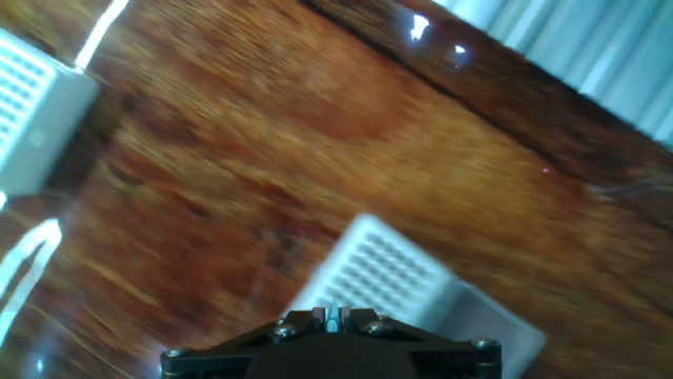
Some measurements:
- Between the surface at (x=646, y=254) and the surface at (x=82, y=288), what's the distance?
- A straight line from the surface at (x=646, y=254) to the surface at (x=82, y=288) would be 50.6 centimetres long.
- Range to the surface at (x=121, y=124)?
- The camera is separated from the surface at (x=121, y=124) by 43.2 centimetres.
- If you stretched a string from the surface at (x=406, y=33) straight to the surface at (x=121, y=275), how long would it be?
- The surface at (x=121, y=275) lies at a distance from the surface at (x=406, y=33) of about 33.7 centimetres.
